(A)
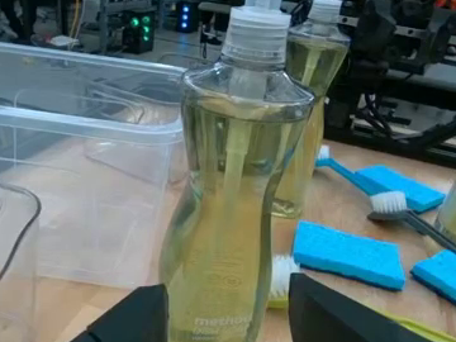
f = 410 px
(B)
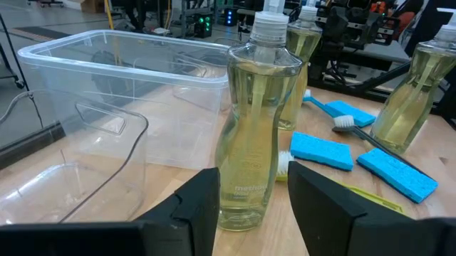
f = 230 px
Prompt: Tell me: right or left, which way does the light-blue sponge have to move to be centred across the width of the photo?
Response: left

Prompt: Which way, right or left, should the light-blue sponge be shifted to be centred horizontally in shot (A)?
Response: left

